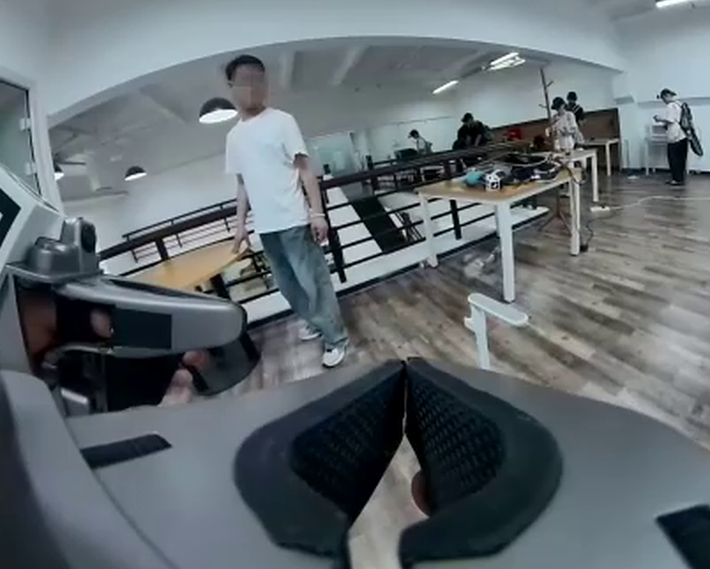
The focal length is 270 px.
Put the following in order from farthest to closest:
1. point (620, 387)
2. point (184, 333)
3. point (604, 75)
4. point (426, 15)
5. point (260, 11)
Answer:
point (604, 75) > point (426, 15) > point (260, 11) > point (620, 387) > point (184, 333)

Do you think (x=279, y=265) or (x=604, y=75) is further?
(x=604, y=75)

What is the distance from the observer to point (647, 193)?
226.2 centimetres

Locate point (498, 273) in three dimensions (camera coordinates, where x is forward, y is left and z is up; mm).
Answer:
(1955, -1145, 60)

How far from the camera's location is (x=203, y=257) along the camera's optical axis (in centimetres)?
169.2

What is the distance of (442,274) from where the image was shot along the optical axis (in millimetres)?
2221

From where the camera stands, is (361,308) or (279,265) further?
(361,308)

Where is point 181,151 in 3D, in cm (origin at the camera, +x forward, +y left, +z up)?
(535.9, 417.4, 284.2)

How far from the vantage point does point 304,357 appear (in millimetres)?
1782

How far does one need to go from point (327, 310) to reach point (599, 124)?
6.292m

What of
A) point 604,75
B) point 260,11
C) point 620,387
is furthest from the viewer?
point 604,75

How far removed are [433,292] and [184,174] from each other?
6.613 m

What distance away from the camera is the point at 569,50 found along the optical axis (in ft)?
6.593

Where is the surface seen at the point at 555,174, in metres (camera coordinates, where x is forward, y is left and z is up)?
(1.347, -1.316, 0.692)

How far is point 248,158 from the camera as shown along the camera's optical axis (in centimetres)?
130.1

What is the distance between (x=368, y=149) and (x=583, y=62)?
4.498 m

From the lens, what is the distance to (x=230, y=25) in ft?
4.463

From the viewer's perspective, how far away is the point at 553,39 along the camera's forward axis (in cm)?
192.3

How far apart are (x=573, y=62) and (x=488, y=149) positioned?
2558 millimetres

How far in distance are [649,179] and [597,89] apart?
2177mm

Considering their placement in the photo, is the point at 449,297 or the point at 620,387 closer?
the point at 620,387

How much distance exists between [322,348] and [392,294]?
71.4 centimetres

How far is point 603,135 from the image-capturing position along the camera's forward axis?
3418 millimetres
